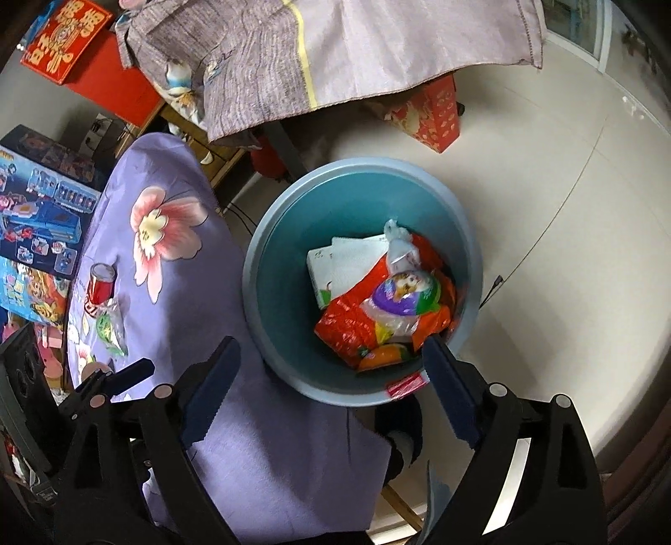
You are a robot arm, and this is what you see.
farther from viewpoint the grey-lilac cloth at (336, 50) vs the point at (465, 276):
The grey-lilac cloth at (336, 50).
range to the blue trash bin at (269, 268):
29 centimetres.
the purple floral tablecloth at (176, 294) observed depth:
21 centimetres.
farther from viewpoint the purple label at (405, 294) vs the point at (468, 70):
The point at (468, 70).
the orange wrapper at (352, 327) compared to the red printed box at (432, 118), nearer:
The orange wrapper.
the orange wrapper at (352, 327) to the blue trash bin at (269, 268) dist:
12 centimetres.
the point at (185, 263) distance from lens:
23 centimetres.
